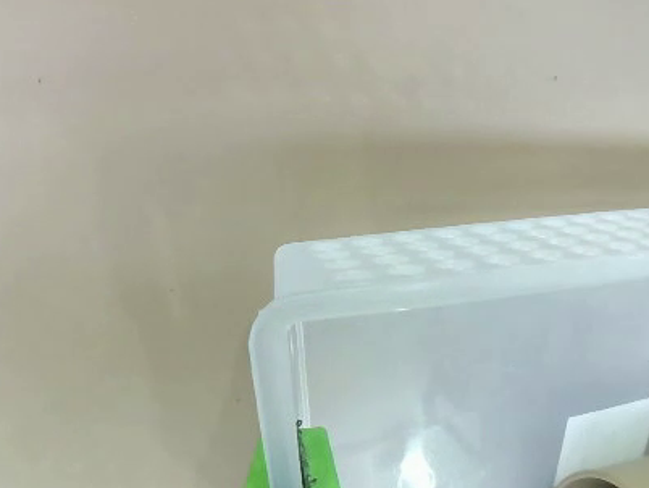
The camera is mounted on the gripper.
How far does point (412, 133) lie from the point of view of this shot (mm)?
About 199 mm from the camera.
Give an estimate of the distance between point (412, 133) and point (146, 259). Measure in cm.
It comes to 10.6 cm.
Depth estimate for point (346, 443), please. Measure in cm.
Its depth is about 21.9 cm.
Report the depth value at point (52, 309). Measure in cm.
The depth is 21.3 cm.
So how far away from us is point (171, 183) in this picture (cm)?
Its depth is about 20.1 cm.
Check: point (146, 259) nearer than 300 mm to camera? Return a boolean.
True
